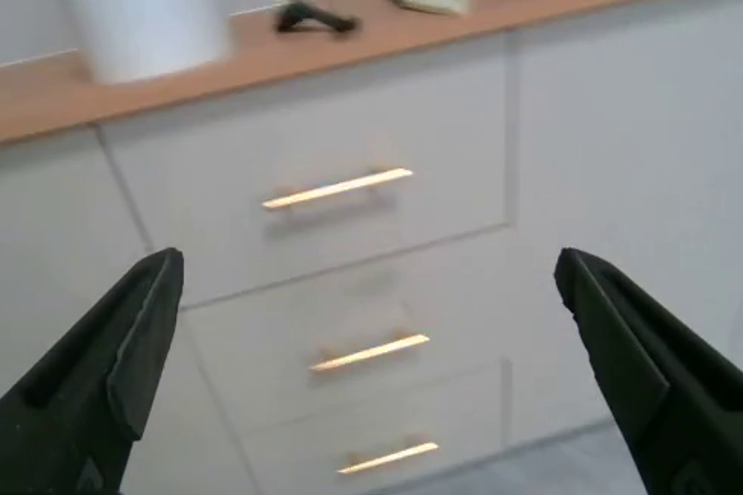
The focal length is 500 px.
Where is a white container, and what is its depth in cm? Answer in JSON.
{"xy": [142, 31], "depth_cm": 42.4}
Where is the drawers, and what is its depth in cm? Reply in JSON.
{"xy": [339, 192], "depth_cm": 50.7}
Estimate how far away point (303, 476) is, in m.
0.79
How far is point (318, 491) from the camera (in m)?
0.83
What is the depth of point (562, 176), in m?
0.59
